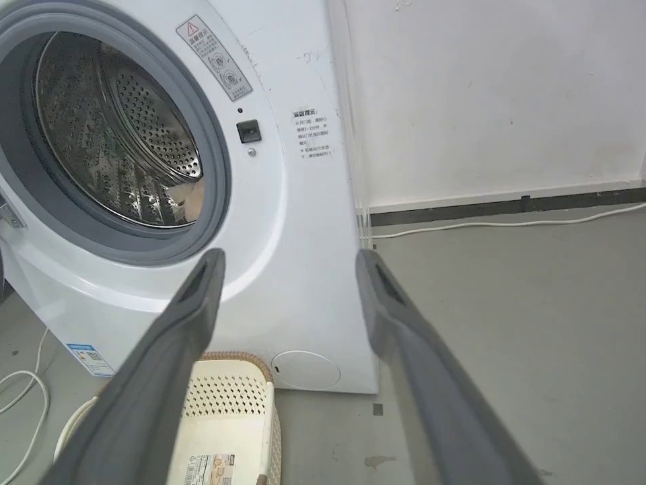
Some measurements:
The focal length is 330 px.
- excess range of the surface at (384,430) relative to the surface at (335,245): 6 inches
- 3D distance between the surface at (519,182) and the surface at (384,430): 27 inches
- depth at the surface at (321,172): 13 inches
